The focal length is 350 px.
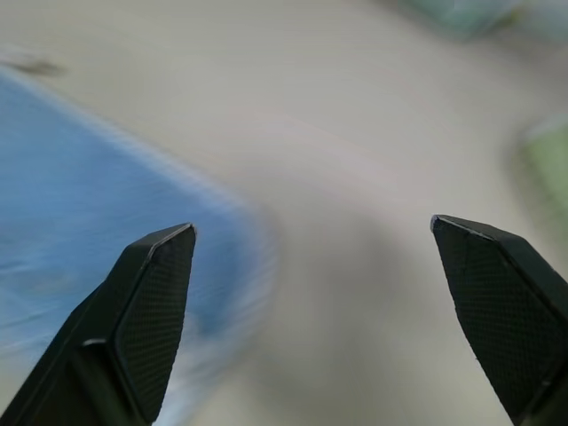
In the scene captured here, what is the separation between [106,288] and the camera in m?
0.064

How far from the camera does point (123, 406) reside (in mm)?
63

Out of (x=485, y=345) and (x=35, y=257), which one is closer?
(x=485, y=345)

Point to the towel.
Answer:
[90,196]

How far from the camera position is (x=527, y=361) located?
0.209ft

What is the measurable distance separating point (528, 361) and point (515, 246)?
0.073 feet

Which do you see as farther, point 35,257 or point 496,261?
point 35,257

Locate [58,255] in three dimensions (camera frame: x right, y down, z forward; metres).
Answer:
(-0.101, 0.020, 0.159)

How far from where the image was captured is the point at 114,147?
0.659ft

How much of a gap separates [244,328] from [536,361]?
0.103 meters

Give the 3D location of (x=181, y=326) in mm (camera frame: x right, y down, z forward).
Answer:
(-25, 29, 88)

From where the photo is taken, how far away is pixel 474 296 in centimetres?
8.0

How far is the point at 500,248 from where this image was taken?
0.071 m

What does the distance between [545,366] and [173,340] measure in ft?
0.243

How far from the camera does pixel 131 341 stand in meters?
0.061

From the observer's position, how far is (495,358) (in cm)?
7.2

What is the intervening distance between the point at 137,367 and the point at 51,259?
122mm
